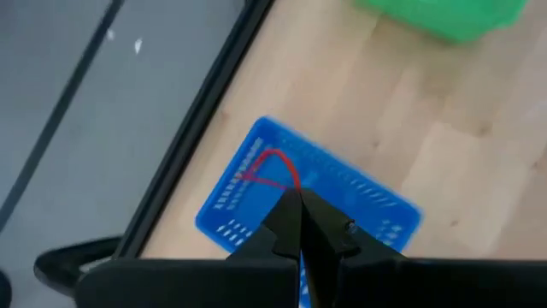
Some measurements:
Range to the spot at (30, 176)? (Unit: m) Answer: Maybe 1.285 m.
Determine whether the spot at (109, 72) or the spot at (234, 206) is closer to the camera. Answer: Should be the spot at (234, 206).
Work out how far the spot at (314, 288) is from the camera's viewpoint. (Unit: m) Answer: 0.083 m, roughly.
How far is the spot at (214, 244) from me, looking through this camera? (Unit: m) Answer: It's 0.296 m away.
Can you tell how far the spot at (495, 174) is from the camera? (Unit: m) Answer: Around 0.253 m.
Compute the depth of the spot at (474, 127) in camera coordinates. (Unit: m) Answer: Around 0.261 m.
